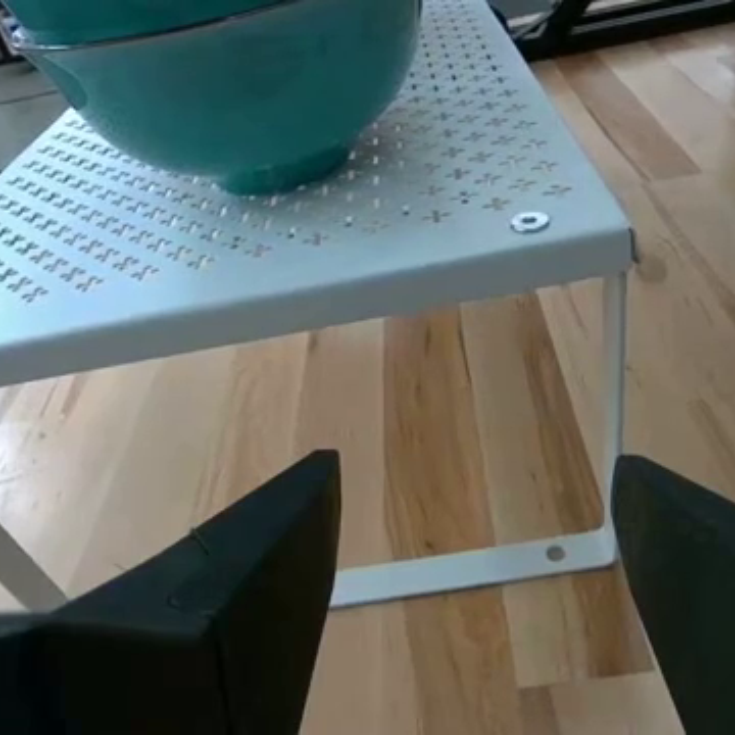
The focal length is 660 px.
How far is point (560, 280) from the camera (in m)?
0.16
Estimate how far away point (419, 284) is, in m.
0.16
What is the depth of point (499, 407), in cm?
31.0
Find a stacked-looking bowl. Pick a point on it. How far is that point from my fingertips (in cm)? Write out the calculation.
Where the fingertips would meet: at (491, 489), depth ≈ 11.0 cm
Stacked-looking bowl: at (231, 88), depth ≈ 15.5 cm
Ahead = object depth - fingertip depth = 15.5 - 11.0 = 4.5 cm
Right of the fingertips ≈ -5.7 cm
Down from the fingertips ≈ -8.6 cm
Straight-line distance = sqrt(ahead^2 + right^2 + down^2) = sqrt(4.5^2 + (-5.7)^2 + (-8.6)^2) = 11.3 cm
